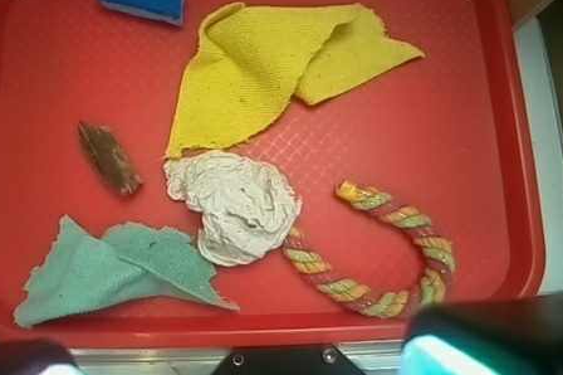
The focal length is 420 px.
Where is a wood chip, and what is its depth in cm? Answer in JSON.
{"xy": [109, 156], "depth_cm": 28.2}
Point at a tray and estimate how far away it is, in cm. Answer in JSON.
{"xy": [33, 81], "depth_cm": 30.1}
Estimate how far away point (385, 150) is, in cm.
30.0
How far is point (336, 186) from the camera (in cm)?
29.2
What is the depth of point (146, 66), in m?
0.30
